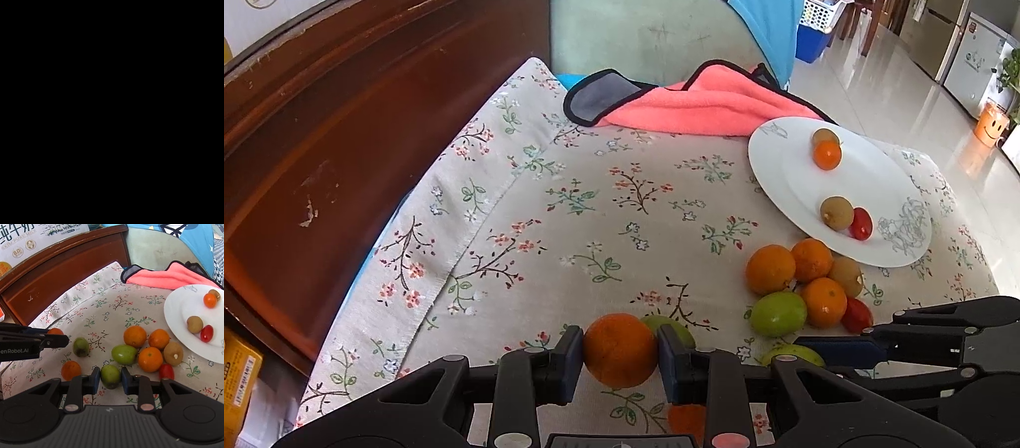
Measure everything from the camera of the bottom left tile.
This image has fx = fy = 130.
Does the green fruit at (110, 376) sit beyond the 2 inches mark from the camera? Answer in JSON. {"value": true}
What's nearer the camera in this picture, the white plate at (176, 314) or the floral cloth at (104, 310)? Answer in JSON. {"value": "white plate"}
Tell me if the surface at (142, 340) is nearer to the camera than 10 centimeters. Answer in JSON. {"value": false}
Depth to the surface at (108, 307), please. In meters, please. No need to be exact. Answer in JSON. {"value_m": 0.28}
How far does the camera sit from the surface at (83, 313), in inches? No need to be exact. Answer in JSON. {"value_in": 12}
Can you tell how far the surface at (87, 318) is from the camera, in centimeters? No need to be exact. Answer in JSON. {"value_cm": 27}
